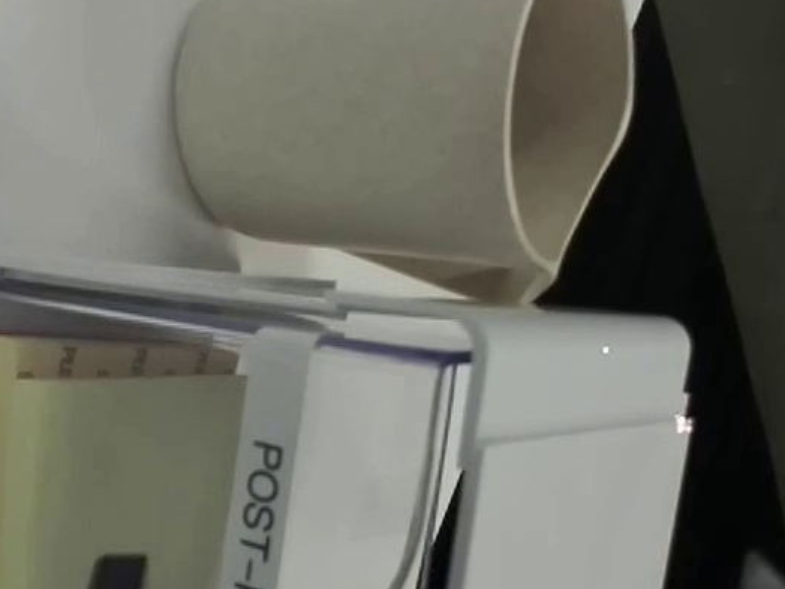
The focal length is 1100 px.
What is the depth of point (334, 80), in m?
0.267
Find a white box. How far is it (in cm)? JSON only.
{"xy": [568, 553], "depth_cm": 22.1}
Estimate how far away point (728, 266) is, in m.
3.369
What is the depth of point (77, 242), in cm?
28.7
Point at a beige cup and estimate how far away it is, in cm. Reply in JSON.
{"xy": [355, 105], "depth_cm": 26.4}
